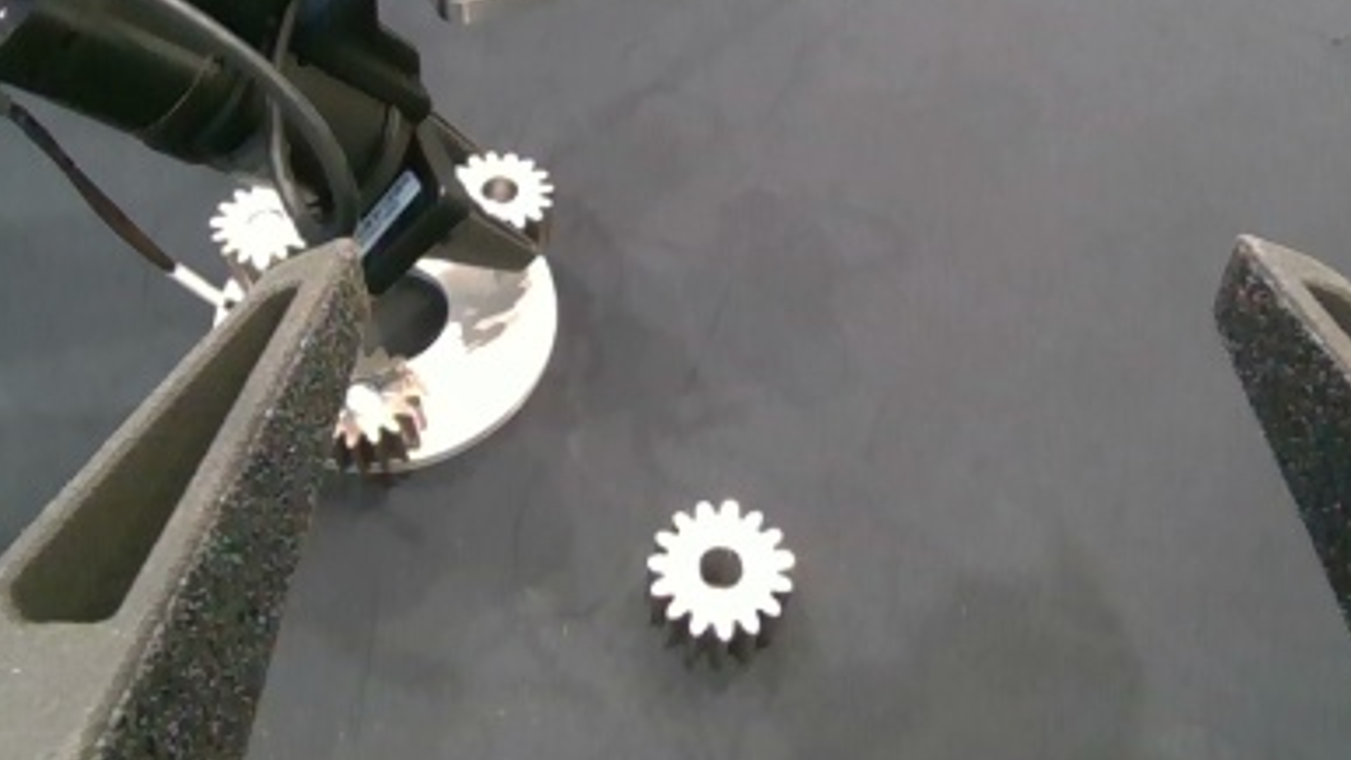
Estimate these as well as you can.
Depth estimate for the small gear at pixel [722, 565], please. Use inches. About 16.2 inches from the camera.
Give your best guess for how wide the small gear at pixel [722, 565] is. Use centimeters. Roughly 4.8 centimeters.
